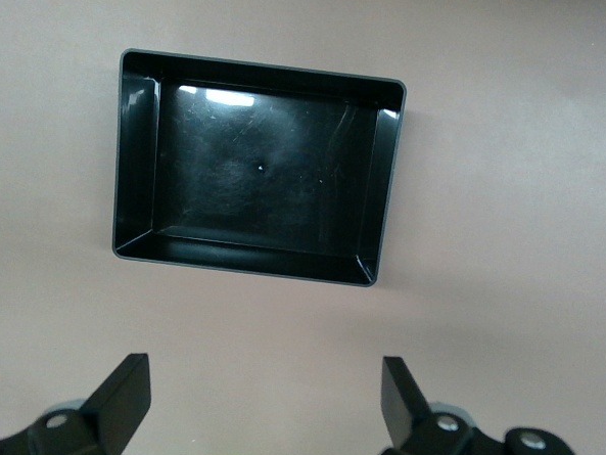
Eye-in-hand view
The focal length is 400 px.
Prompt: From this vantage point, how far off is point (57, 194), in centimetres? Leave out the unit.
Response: 55.6

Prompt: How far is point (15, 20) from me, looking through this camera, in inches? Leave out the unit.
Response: 20.3

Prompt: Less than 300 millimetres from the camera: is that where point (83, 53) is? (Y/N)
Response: N.

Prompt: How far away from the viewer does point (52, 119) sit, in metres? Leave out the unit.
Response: 0.538

